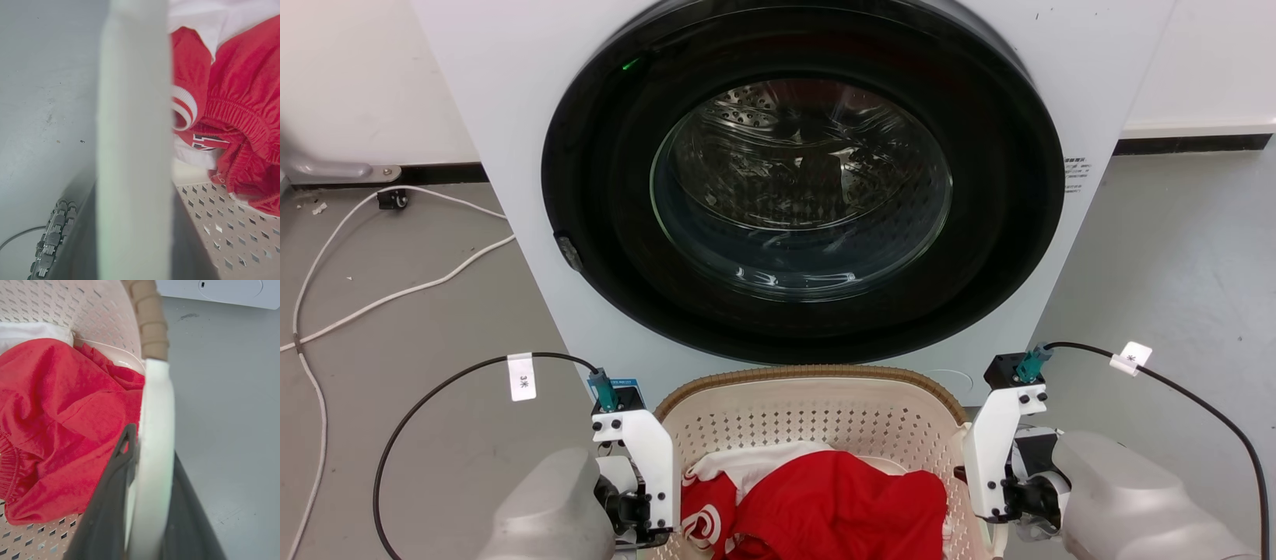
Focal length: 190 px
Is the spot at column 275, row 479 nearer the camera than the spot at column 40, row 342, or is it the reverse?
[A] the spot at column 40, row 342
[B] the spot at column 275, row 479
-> A
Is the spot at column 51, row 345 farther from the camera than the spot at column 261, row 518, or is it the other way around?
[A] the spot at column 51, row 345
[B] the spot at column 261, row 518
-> B
